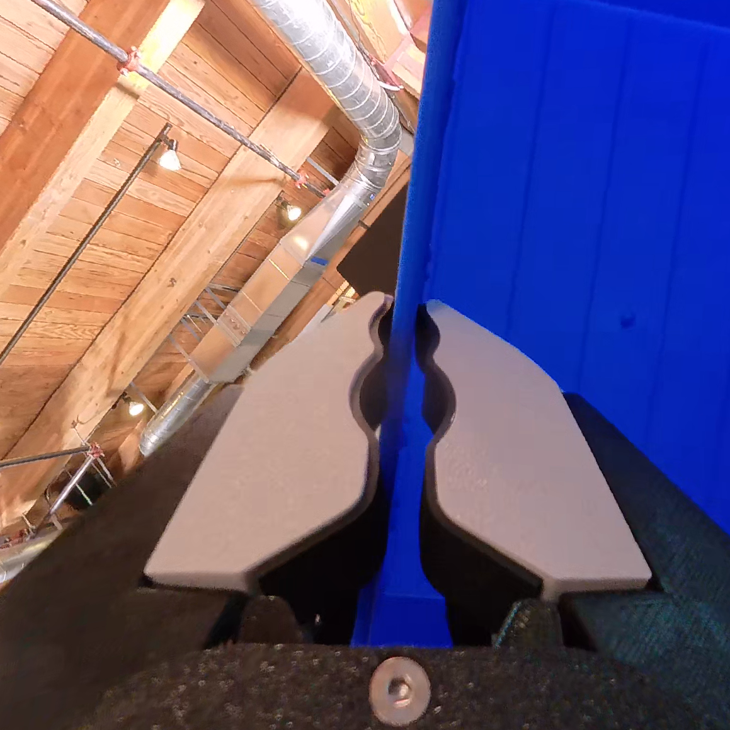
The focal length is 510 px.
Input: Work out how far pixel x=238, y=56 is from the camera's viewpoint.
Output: About 292cm.
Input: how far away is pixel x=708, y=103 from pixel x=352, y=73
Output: approx 261cm
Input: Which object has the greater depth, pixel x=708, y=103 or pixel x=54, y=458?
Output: Pixel x=54, y=458.
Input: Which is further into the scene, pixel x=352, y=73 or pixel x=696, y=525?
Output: It's pixel x=352, y=73.
